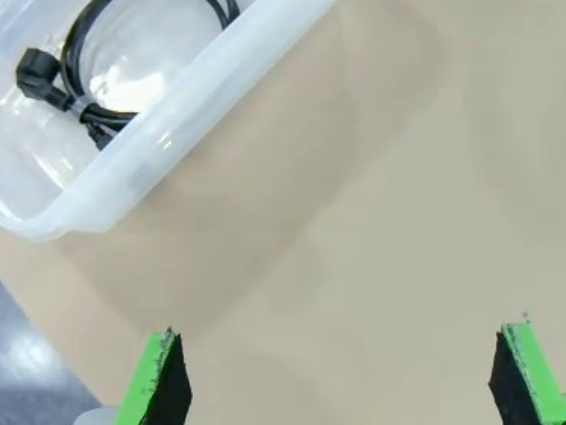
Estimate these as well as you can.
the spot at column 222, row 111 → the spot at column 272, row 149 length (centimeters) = 5
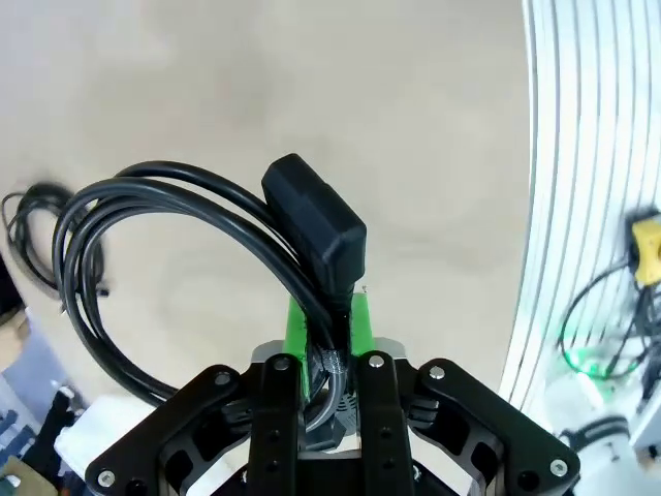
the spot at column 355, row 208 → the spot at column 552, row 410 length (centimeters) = 52
